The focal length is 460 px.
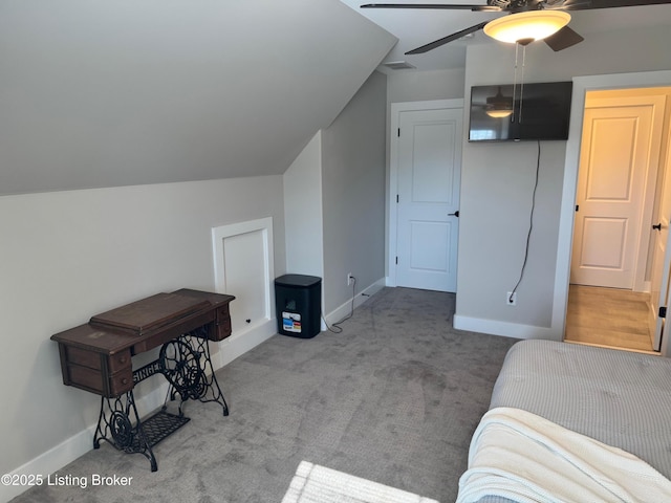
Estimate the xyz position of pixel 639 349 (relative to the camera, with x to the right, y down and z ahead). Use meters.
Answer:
(2.39, 0.77, 3.61)

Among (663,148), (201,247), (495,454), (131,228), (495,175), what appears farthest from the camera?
(663,148)

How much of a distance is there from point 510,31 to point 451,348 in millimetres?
2510

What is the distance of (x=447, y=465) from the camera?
7.41 ft

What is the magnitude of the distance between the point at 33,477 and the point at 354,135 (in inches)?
137

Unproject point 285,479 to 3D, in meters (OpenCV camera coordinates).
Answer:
(-0.24, 1.08, 2.18)

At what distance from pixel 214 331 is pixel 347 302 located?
1.93 m

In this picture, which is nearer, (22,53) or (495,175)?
(22,53)

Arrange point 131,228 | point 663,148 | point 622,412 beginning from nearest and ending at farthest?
1. point 622,412
2. point 131,228
3. point 663,148

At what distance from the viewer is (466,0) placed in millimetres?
2533

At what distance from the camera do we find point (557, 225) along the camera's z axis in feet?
11.8

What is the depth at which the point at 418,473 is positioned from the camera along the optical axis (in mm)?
2209

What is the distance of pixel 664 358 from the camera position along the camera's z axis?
220 centimetres

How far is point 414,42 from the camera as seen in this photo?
11.2 ft

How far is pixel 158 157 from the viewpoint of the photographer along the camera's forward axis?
8.32 feet

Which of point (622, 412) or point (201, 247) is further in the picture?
point (201, 247)

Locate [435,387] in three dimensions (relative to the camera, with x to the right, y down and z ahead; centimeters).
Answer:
(66, 90, 304)

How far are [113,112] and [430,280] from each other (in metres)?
3.88

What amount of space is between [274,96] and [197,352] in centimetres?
165

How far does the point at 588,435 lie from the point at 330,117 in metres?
2.88

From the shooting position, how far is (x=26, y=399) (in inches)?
84.3

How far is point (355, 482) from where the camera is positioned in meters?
2.15
